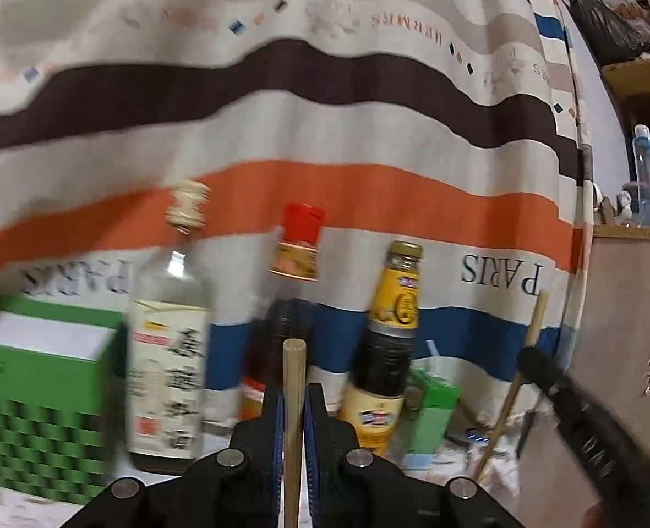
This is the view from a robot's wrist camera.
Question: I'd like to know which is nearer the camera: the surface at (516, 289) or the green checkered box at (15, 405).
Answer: the green checkered box at (15, 405)

